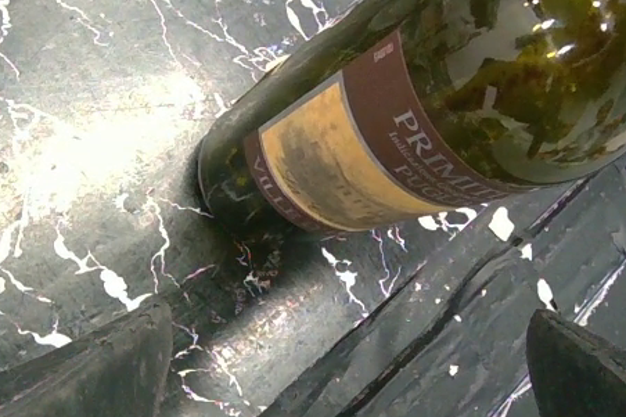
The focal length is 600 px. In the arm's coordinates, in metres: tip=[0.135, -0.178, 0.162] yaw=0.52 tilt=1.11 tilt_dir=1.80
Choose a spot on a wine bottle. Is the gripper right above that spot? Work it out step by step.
Wine bottle: at (445, 89)
Spot straight below the gripper: (186, 328)
Gap right in the picture ≈ 0.007 m
Gap up in the picture ≈ 0.050 m
Picture right, in the arm's axes = (cos(yaw), sin(yaw)) = (cos(0.52), sin(0.52)) = (0.868, 0.497)
Picture up, in the arm's axes = (-sin(yaw), cos(yaw)) = (-0.497, 0.868)
Move = gap right · picture right + gap up · picture up = 0.007 · (0.868, 0.497) + 0.050 · (-0.497, 0.868) = (-0.019, 0.047) m
New position = tip + move = (0.135, -0.178) + (-0.019, 0.047) = (0.116, -0.131) m
Length of the move = √((-0.019)² + 0.047²) = 0.051 m
Lined up (within 0.02 m)? 0.051 ≥ 0.02, so no
